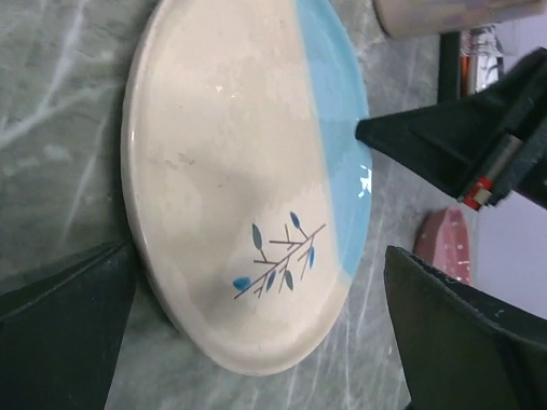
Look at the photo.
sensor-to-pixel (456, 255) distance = 548 mm
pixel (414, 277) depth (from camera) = 115 mm
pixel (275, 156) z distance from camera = 221 mm
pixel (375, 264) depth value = 359 mm
